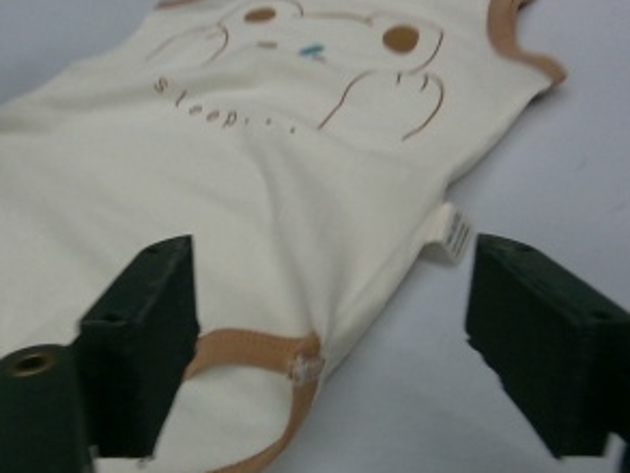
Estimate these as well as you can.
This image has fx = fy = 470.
Input: What's the camera depth reading for the small white tag at 454,235?
A: 10.8 cm B: 18.4 cm
Output: B
Input: Which one's further back, pixel 422,302 or pixel 127,244?
A: pixel 422,302 B: pixel 127,244
Output: B
Input: Can you tell me which is farther away, pixel 7,26 or pixel 598,162?
A: pixel 7,26 B: pixel 598,162
Output: A
Input: How far does pixel 388,370 lie from the point of view of this shot?
A: 3.8 cm B: 7.5 cm C: 15.0 cm D: 1.9 cm
Output: C
